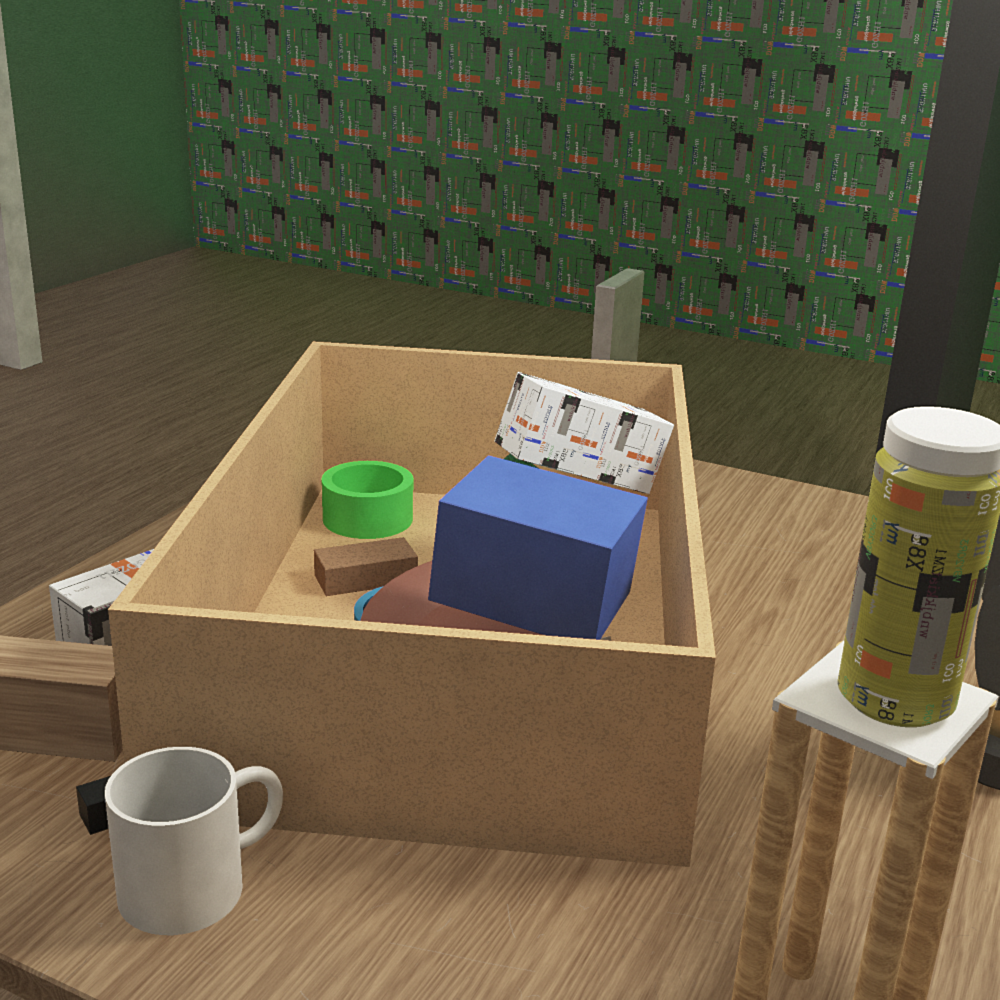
[request] Compute the depth of the box at (583, 433) in camera coordinates.
A) 221.6 centimeters
B) 115.1 centimeters
[reply] B)
[request] In terms of depth, which comes first from the camera: the jar at (921, 565) or pixel (780, 490)?
A) the jar at (921, 565)
B) pixel (780, 490)
[reply] A)
[request] Tell me the distance between the camera and the mug at (184, 854).
A) 51.9 centimeters
B) 78.6 centimeters
[reply] B)
[request] Need the farther of pixel (857, 647) and pixel (755, 831) from the camera.
A) pixel (755, 831)
B) pixel (857, 647)
[reply] A)
[request] Is the camera more than 30 centimeters away from pixel (700, 677)?
A) Yes
B) No
[reply] A)
[request] How far off is pixel (279, 104) from whoever took this picture?
A) 486.4 centimeters
B) 263.6 centimeters
[reply] A)
[request] Tell me how far it is between the jar at (921, 565) and the box at (583, 433).
A) 18.6 centimeters
B) 27.2 centimeters
C) 39.6 centimeters
D) 57.7 centimeters
[reply] D)
[request] Find the depth of pixel (236, 503).
A) 109.5 centimeters
B) 206.5 centimeters
[reply] A)
